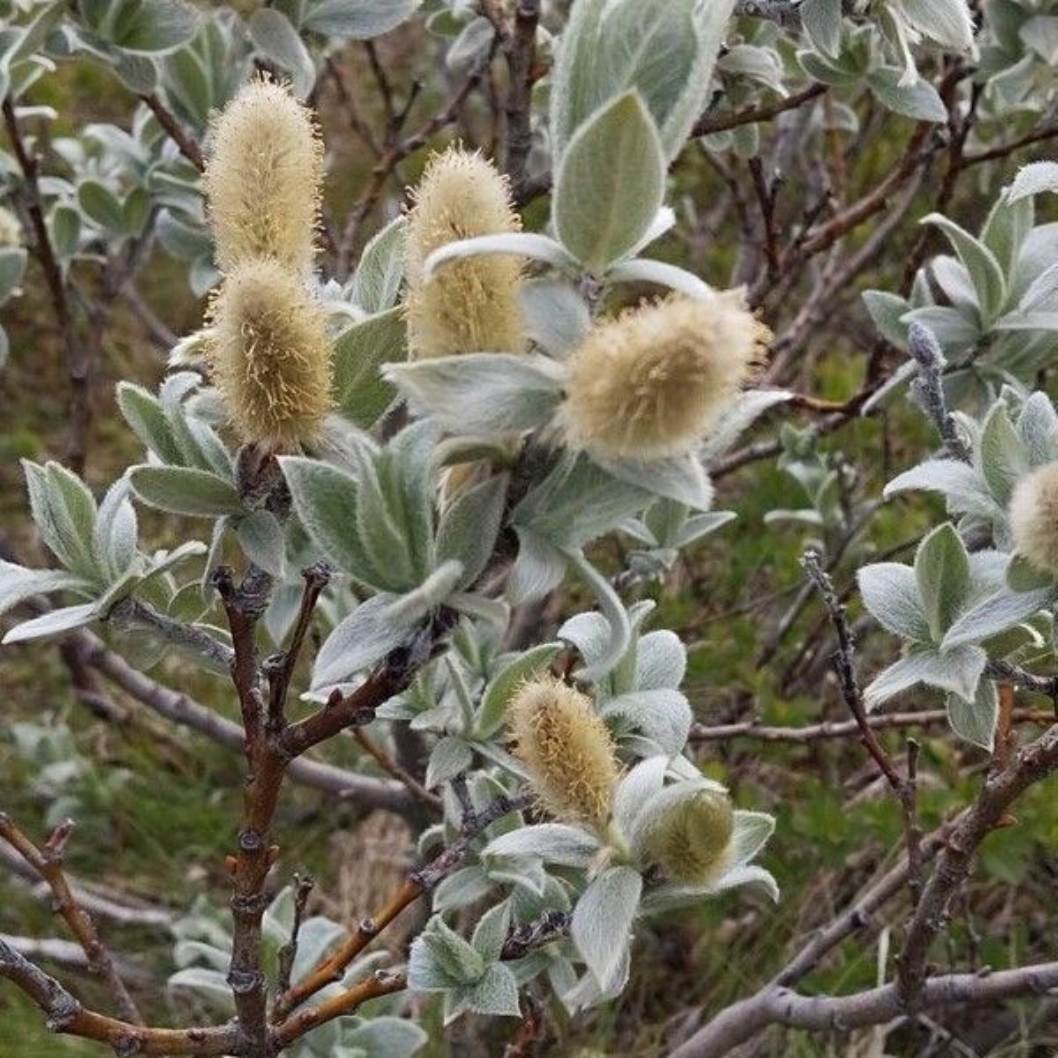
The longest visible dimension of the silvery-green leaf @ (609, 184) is 3 cm.
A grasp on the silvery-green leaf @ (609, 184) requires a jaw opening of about 2 cm.
